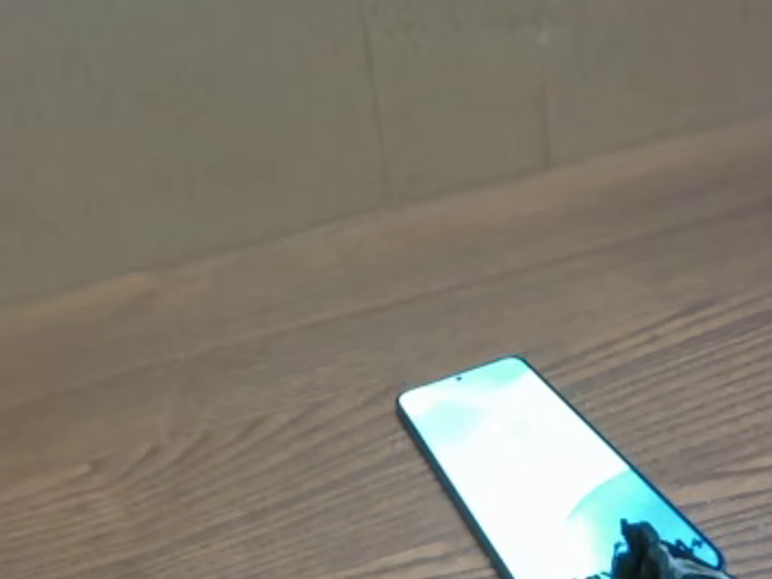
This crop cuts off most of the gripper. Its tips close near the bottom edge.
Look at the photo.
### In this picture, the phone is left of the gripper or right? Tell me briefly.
For the phone, it's right.

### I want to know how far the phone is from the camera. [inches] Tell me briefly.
Approximately 12.0 inches.

